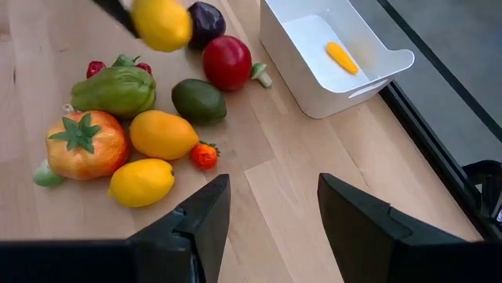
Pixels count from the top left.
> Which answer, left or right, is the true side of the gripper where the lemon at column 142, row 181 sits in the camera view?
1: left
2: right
1
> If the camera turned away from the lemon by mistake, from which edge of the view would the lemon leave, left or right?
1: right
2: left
2
